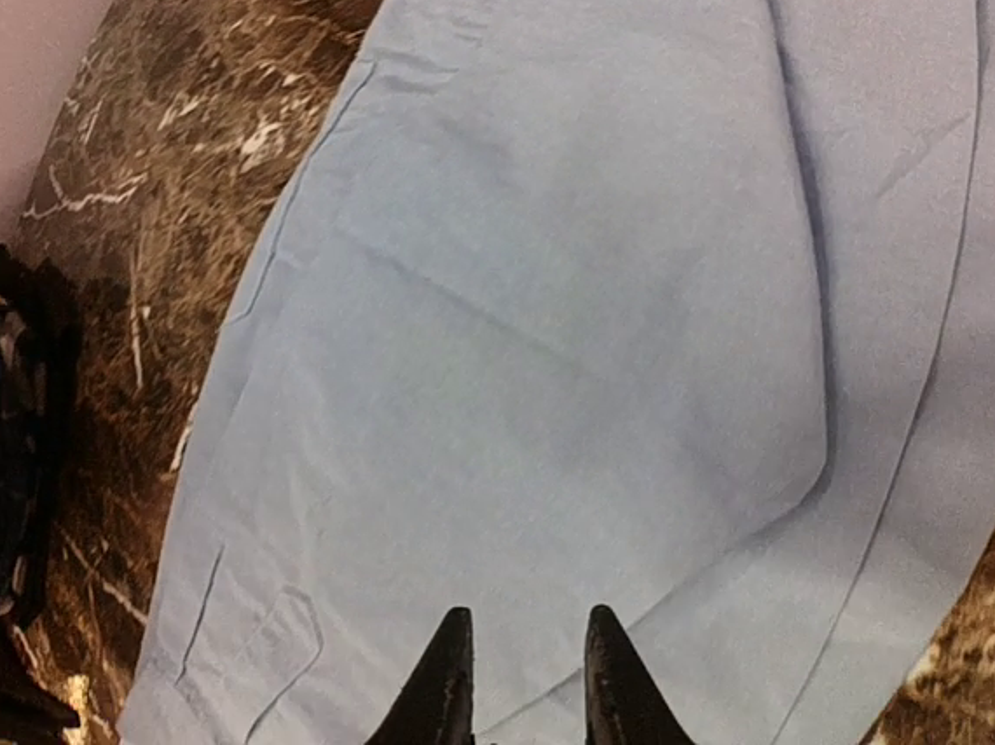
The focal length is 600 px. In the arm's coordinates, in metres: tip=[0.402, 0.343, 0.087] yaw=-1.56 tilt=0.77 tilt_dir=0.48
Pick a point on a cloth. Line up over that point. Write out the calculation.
Cloth: pixel (660, 194)
Where the gripper would land: (623, 570)
Offset right in the image ≈ 0.017 m
Offset up in the image ≈ 0.100 m
Image right, in the arm's axes = (cos(yaw), sin(yaw)) = (cos(-1.56), sin(-1.56)) = (0.011, -1.000)
Image up, in the arm's axes = (-sin(yaw), cos(yaw)) = (1.000, 0.011)
Move = offset right × image right + offset up × image up = 0.017 × (0.011, -1.000) + 0.100 × (1.000, 0.011) = (0.100, -0.016) m
Goal = tip + move = (0.402, 0.343) + (0.100, -0.016) = (0.502, 0.327) m
Distance to move = √(0.100² + (-0.016)²) = 0.101 m
Lined up before moving (within 0.02 m)? 0.101 ≥ 0.02, so no
